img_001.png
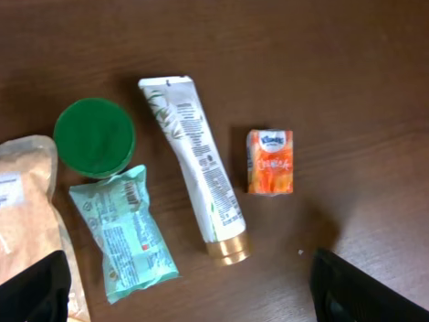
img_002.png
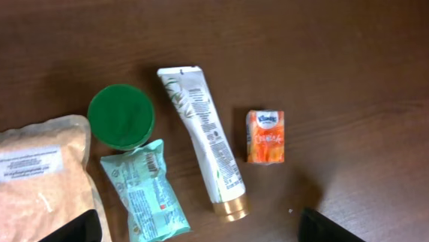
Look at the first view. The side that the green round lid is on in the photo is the left.
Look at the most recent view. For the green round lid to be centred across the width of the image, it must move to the right.
